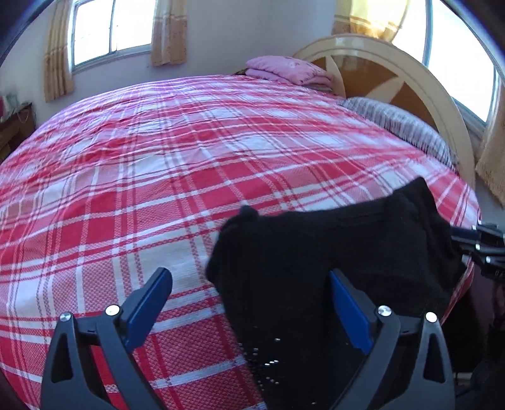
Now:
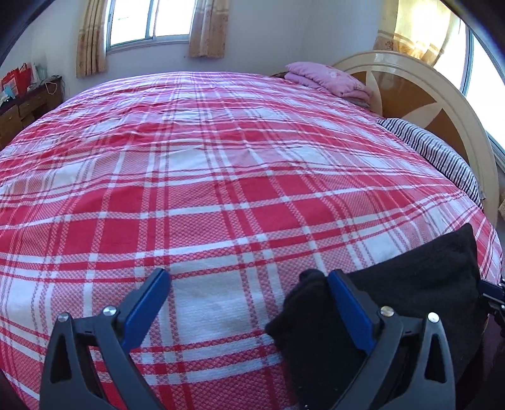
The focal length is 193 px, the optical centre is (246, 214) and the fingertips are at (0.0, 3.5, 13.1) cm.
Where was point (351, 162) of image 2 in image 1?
[299, 143]
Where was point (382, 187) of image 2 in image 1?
[328, 160]
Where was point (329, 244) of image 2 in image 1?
[266, 212]
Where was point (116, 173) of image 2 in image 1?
[93, 184]
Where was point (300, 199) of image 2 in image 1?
[242, 180]
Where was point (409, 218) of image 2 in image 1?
[358, 183]
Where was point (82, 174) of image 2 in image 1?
[66, 189]
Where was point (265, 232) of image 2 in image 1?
[208, 209]
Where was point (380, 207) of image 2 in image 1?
[323, 177]
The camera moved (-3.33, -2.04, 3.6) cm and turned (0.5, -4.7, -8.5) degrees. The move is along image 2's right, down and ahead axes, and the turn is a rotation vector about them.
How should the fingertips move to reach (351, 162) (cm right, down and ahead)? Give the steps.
Match in image 1: (299, 143)
Lens distortion: too large to triangulate
Estimated depth ≈ 26.7 cm
Right of the camera ≈ 16.7 cm
Down from the camera ≈ -8.3 cm
From the fingertips = (right, down, depth) - fingertips = (16.7, -8.3, 26.7) - (0.0, 3.5, 13.1) = (16.7, -11.8, 13.6) cm
Between the fingers? no
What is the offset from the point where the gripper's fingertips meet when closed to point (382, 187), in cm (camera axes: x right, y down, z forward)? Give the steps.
Match in image 1: (328, 160)
Lens distortion: too large to triangulate
Estimated depth ≈ 22.2 cm
Right of the camera ≈ 19.1 cm
Down from the camera ≈ -3.9 cm
From the fingertips = (right, down, depth) - fingertips = (19.1, -3.9, 22.2) - (0.0, 3.5, 13.1) = (19.1, -7.4, 9.1) cm
Between the fingers? no
